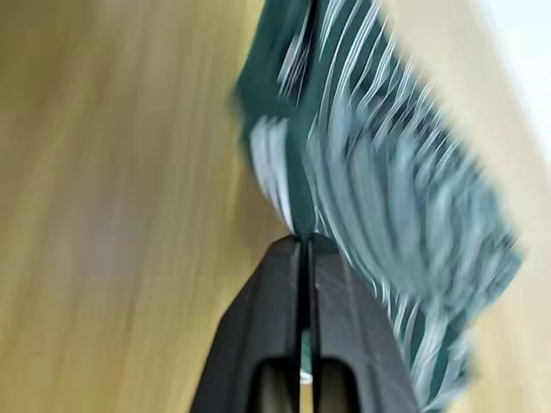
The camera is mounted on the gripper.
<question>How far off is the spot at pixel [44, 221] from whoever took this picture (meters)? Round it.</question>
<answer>about 0.11 meters</answer>
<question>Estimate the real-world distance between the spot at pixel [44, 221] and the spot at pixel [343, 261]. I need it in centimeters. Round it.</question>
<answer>about 12 centimeters</answer>
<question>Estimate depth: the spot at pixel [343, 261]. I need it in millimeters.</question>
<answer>about 73 millimeters</answer>
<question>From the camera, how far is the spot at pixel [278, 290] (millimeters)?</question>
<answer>about 65 millimeters</answer>
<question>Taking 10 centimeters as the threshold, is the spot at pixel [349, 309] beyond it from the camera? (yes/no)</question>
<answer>no</answer>
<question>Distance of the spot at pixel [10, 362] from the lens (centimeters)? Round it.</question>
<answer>about 9 centimeters</answer>
